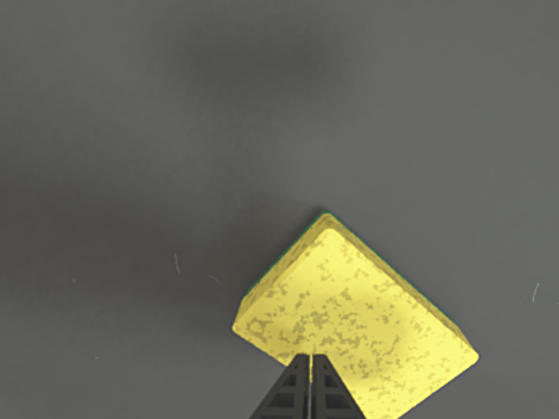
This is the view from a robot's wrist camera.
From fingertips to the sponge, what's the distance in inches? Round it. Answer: ~1 in
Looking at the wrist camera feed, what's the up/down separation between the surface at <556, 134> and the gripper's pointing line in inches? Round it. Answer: 4 in up
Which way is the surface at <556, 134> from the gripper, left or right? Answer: right
